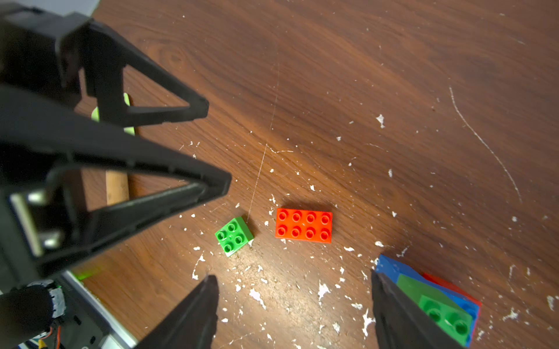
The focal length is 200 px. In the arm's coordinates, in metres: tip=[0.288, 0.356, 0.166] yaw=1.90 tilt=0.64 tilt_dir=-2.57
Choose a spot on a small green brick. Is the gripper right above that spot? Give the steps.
Small green brick: at (234, 236)
Where the gripper would land: (309, 243)
Offset right in the image ≈ -0.089 m
Offset up in the image ≈ 0.005 m
Image right, in the arm's axes = (cos(yaw), sin(yaw)) = (cos(1.90), sin(1.90)) = (-0.323, 0.946)
Image up, in the arm's axes = (-sin(yaw), cos(yaw)) = (-0.946, -0.323)
Move = offset right · image right + offset up · image up = -0.089 · (-0.323, 0.946) + 0.005 · (-0.946, -0.323) = (0.024, -0.086) m
New position = tip + move = (0.288, 0.356) + (0.024, -0.086) = (0.312, 0.270) m
Distance to move = √(0.024² + (-0.086)²) = 0.089 m
Lined up (within 0.02 m)? 0.089 ≥ 0.02, so no
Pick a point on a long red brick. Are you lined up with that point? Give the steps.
Long red brick: at (303, 225)
Where the gripper would land: (309, 243)
Offset right in the image ≈ -0.006 m
Offset up in the image ≈ 0.018 m
Image right, in the arm's axes = (cos(yaw), sin(yaw)) = (cos(1.90), sin(1.90)) = (-0.323, 0.946)
Image up, in the arm's axes = (-sin(yaw), cos(yaw)) = (-0.946, -0.323)
Move = offset right · image right + offset up · image up = -0.006 · (-0.323, 0.946) + 0.018 · (-0.946, -0.323) = (-0.015, -0.011) m
New position = tip + move = (0.288, 0.356) + (-0.015, -0.011) = (0.273, 0.345) m
Distance to move = √((-0.015)² + (-0.011)²) = 0.019 m
Lined up (within 0.02 m)? 0.019 < 0.02, so yes
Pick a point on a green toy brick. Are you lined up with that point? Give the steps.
Green toy brick: at (439, 305)
Where the gripper would land: (309, 243)
Offset right in the image ≈ 0.089 m
Offset up in the image ≈ -0.022 m
Image right, in the arm's axes = (cos(yaw), sin(yaw)) = (cos(1.90), sin(1.90)) = (-0.323, 0.946)
Image up, in the arm's axes = (-sin(yaw), cos(yaw)) = (-0.946, -0.323)
Move = offset right · image right + offset up · image up = 0.089 · (-0.323, 0.946) + (-0.022) · (-0.946, -0.323) = (-0.008, 0.091) m
New position = tip + move = (0.288, 0.356) + (-0.008, 0.091) = (0.280, 0.447) m
Distance to move = √((-0.008)² + 0.091²) = 0.091 m
Lined up (within 0.02 m)? 0.091 ≥ 0.02, so no
